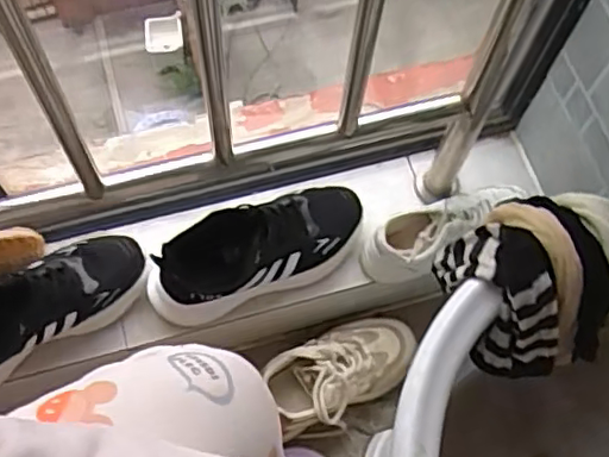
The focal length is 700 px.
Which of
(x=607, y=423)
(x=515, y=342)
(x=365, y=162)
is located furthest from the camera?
(x=365, y=162)

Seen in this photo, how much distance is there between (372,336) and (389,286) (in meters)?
0.070

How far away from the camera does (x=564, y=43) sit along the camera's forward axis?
807 millimetres

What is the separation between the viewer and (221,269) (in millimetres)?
816

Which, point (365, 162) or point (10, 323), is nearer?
point (10, 323)

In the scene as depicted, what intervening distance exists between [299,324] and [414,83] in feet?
1.308

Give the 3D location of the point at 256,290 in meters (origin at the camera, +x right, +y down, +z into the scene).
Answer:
(-0.060, 0.078, 0.871)

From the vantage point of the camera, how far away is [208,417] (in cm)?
40.8

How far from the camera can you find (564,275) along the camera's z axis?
51.4 cm

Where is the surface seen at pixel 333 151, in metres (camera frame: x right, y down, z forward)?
(0.039, -0.103, 0.943)

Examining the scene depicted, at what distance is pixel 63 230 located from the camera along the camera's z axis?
901mm

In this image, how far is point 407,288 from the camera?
93.0 cm

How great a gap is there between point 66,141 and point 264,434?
361 mm

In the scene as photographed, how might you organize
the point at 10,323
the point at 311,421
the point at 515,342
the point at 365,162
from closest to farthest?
the point at 515,342 → the point at 10,323 → the point at 311,421 → the point at 365,162

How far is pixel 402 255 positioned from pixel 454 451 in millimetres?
272

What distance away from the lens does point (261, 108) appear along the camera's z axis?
1.005 metres

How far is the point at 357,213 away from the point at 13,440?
61.6cm

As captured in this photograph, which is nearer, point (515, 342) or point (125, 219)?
point (515, 342)

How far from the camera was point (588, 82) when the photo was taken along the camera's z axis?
2.556 ft

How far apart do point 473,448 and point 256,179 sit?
1.469ft

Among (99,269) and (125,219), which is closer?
(99,269)

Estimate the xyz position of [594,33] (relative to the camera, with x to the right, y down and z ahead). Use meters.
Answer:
(0.308, -0.207, 0.752)

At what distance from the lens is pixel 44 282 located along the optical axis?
2.657 ft
